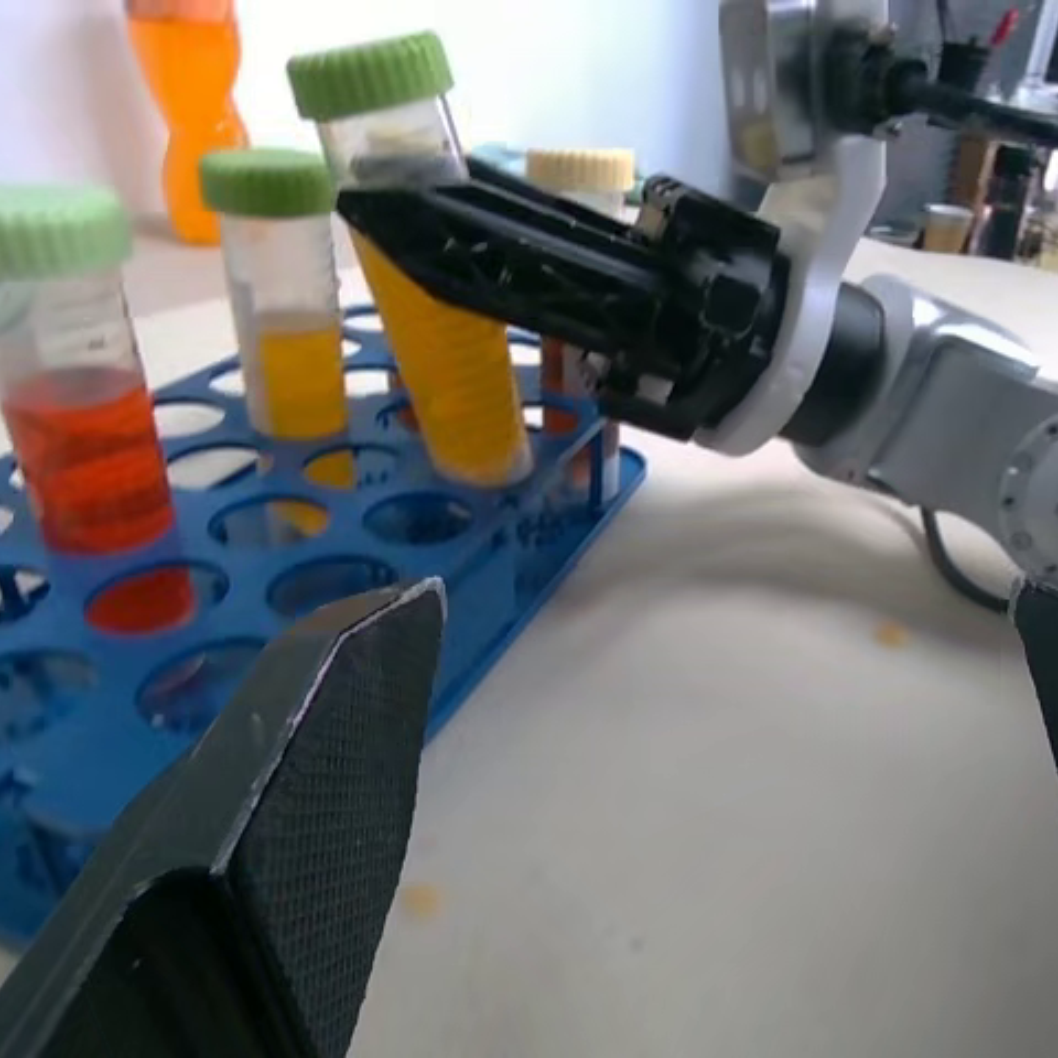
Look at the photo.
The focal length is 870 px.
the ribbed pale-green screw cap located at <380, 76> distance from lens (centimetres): 18
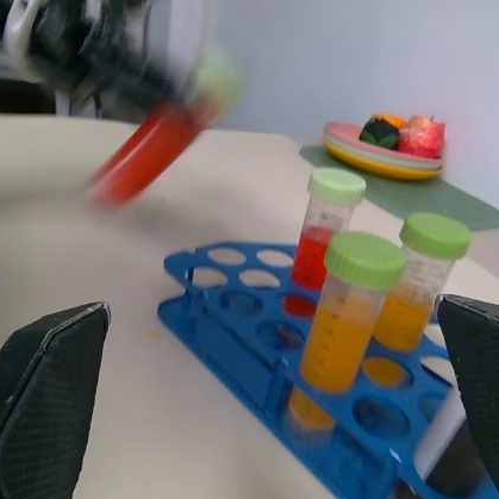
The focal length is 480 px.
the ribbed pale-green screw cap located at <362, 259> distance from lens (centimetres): 20
